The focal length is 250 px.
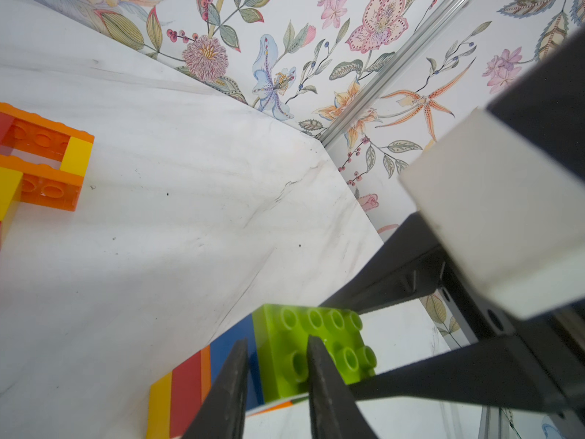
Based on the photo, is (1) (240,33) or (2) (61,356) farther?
(1) (240,33)

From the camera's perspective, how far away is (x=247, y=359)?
0.09 metres

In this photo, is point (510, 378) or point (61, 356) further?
point (61, 356)

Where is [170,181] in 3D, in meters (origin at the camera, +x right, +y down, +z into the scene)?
(-0.144, -0.042, 0.281)

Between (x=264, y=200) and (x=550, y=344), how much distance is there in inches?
13.36

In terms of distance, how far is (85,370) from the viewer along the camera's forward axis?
0.489 ft

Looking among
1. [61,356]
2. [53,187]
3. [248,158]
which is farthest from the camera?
[248,158]

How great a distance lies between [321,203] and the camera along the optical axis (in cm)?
52.9

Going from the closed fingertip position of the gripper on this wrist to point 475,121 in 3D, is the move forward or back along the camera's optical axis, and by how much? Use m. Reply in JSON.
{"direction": "back", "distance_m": 0.048}

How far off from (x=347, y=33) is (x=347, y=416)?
0.70 meters

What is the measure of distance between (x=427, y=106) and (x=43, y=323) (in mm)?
820

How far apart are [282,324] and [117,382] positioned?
144 millimetres

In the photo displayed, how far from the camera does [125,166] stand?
249 millimetres

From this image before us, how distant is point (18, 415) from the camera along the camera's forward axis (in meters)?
0.12

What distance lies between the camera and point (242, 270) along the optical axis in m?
0.28

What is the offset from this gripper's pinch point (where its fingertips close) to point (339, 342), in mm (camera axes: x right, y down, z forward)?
(26, 2, 15)

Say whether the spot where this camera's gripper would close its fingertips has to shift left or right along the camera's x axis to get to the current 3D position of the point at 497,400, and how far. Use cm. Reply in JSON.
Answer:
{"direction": "right", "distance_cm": 7.0}

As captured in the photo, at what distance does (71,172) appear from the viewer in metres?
0.18

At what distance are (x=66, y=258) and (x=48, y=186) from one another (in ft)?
0.17

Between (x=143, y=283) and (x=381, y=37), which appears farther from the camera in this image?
(x=381, y=37)

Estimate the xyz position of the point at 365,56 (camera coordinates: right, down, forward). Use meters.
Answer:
(0.193, -0.409, 0.665)

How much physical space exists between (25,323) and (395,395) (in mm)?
207

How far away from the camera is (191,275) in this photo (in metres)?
0.23

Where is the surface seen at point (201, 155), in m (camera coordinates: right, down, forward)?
(-0.132, -0.087, 0.346)

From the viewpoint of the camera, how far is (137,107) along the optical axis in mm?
309

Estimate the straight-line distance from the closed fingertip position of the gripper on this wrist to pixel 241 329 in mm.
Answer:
17

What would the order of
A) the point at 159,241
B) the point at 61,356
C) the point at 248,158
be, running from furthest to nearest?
the point at 248,158 > the point at 159,241 > the point at 61,356
